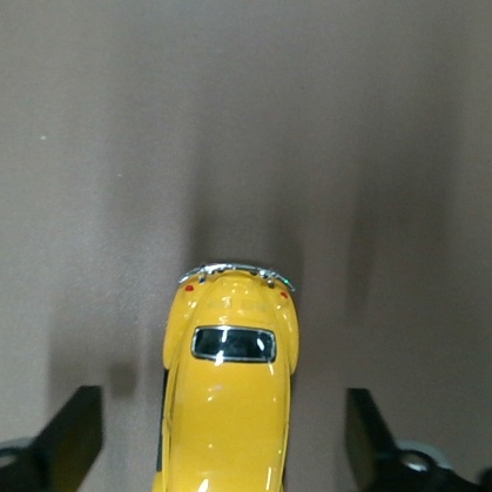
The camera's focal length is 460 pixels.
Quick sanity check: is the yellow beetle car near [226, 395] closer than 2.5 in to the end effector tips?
yes
